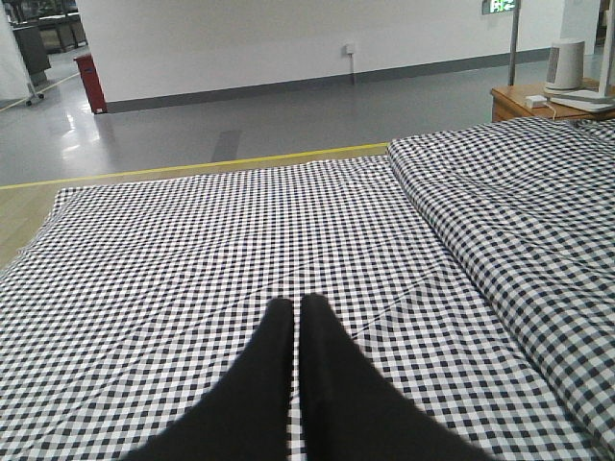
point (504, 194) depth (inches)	39.4
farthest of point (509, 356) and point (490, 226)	point (490, 226)
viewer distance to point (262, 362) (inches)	3.3
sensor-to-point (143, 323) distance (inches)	32.7
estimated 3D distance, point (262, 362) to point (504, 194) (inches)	40.1
